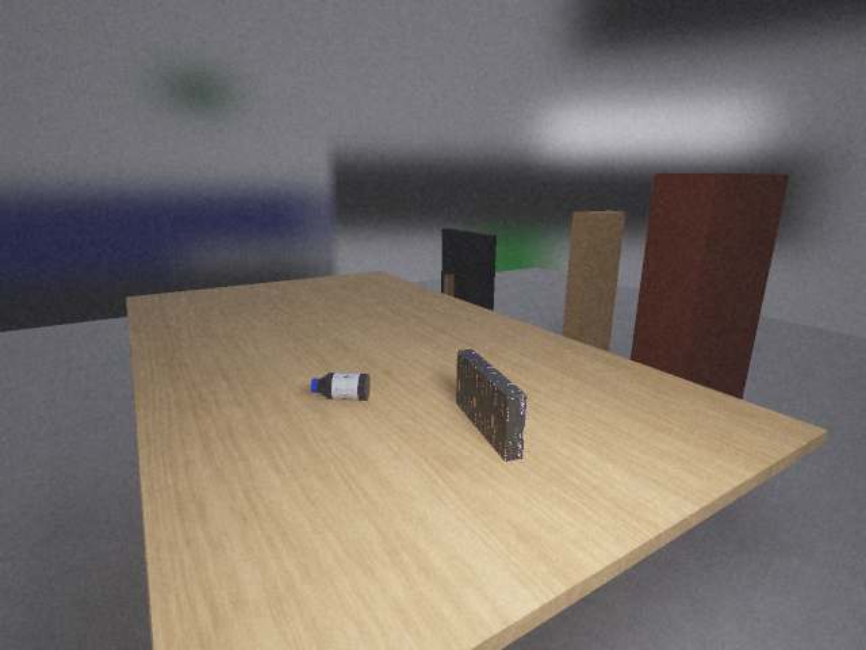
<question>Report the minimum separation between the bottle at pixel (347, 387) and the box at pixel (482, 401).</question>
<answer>18.1 centimetres</answer>
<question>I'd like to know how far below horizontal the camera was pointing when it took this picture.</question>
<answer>17 degrees</answer>
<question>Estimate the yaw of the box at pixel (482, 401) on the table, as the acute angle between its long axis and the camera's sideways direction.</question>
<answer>72 degrees</answer>
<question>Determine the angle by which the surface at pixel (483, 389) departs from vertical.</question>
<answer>0 degrees</answer>
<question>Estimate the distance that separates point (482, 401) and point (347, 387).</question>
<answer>28.2 centimetres</answer>
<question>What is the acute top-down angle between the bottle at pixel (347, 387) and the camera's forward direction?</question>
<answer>86 degrees</answer>
